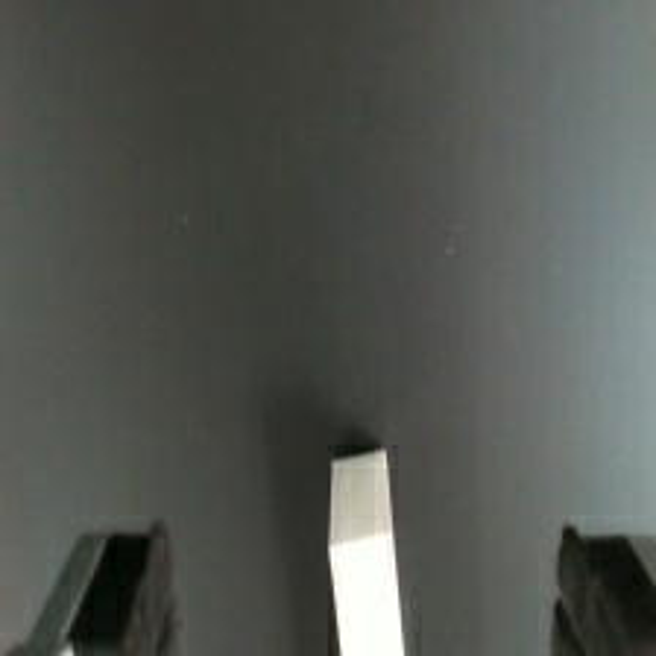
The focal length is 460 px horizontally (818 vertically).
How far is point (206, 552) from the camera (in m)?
0.190
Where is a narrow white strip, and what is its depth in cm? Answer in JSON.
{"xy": [358, 557], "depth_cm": 15.2}
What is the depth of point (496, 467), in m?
0.176
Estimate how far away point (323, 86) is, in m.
0.151
